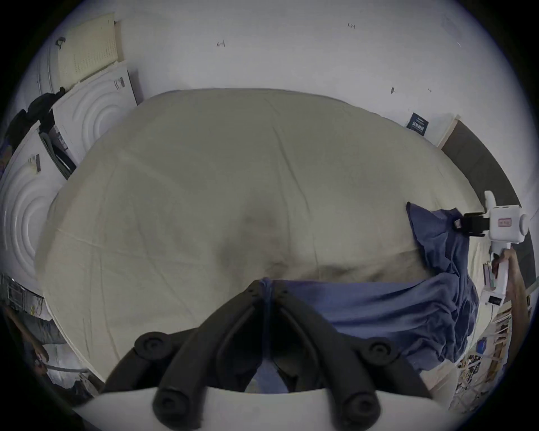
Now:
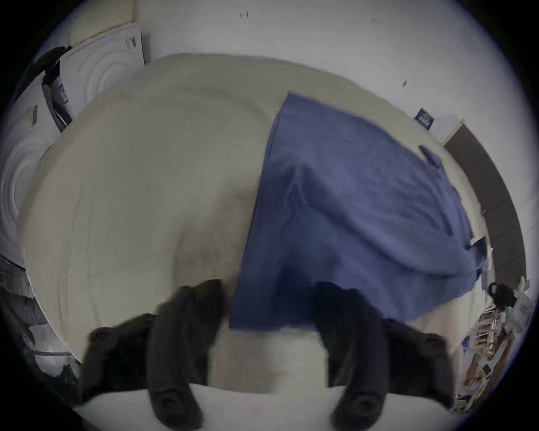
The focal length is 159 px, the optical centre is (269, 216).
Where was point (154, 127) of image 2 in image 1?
[137, 206]
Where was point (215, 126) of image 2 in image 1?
[181, 208]
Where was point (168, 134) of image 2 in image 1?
[147, 216]
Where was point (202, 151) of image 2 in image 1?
[171, 238]
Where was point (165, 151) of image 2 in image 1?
[146, 236]
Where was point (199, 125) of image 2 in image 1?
[169, 206]
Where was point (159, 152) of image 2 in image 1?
[142, 236]
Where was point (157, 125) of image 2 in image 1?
[139, 203]
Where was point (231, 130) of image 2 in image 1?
[193, 212]
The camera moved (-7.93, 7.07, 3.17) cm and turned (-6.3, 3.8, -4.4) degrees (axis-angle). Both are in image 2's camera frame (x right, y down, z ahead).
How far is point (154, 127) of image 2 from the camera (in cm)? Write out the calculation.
In image 1: (137, 206)
Lens distortion: too large to triangulate
Estimated depth: about 16.9 cm
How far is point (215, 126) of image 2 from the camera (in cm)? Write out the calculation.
In image 1: (181, 208)
Lens distortion: too large to triangulate
Estimated depth: about 18.2 cm
